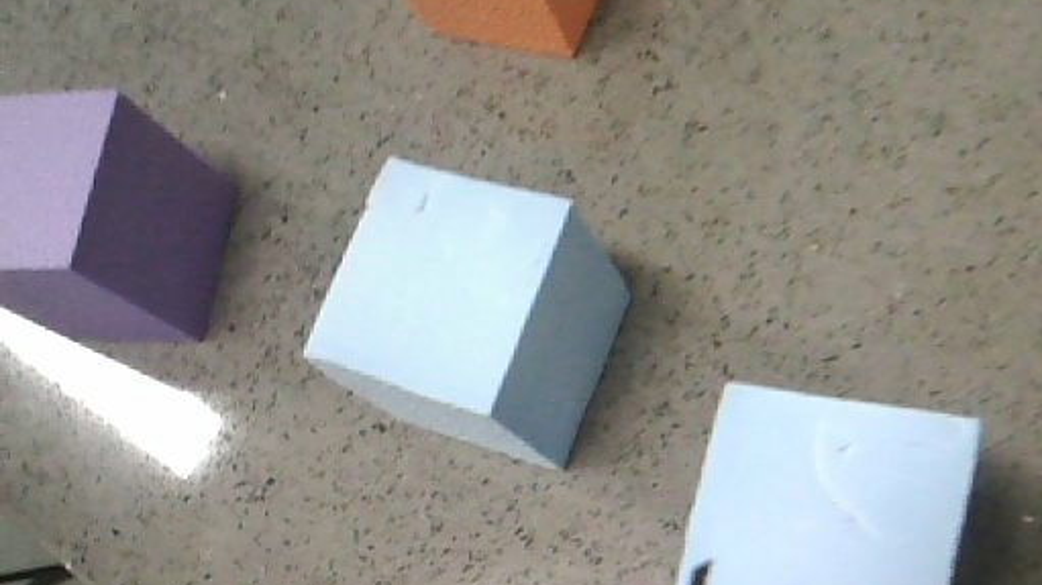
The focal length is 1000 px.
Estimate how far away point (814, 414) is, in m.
0.23
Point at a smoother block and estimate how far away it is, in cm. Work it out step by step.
Location: (830, 502)
Opposite edges: (694, 506), (952, 557)
Span in pixels = sqrt((952 - 694)^2 + (557 - 506)^2) = 263 px
True span ≈ 5.8 cm
Depth = focal length * true span / span in pixels = 1000 * 5.8 / 263 = 22.1 cm
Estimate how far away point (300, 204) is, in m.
0.36
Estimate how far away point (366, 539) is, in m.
0.32
